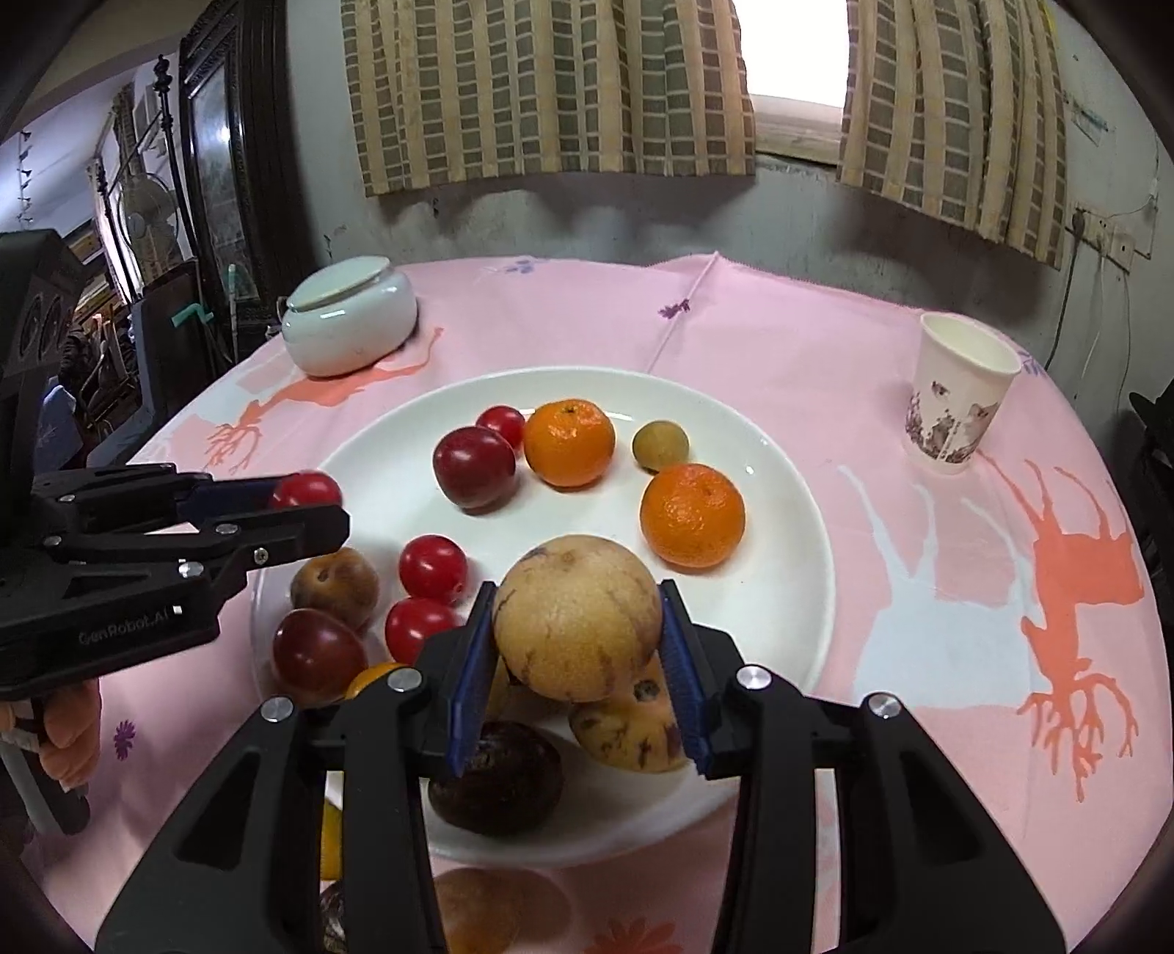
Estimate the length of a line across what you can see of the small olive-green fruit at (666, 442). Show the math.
Physical span ≈ 2.9 cm
Opposite edges: (634, 455), (687, 435)
Span in pixels = sqrt((687 - 634)^2 + (455 - 435)^2) = 57 px
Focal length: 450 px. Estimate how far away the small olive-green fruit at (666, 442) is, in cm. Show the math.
Depth = focal length * physical span / span in pixels = 450 * 2.9 / 57 = 22.9 cm
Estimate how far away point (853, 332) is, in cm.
32.6
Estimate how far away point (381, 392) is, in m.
0.328
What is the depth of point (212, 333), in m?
1.182
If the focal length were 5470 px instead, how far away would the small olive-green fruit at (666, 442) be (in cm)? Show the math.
Depth = focal length * physical span / span in pixels = 5470 * 2.9 / 57 = 278.3 cm
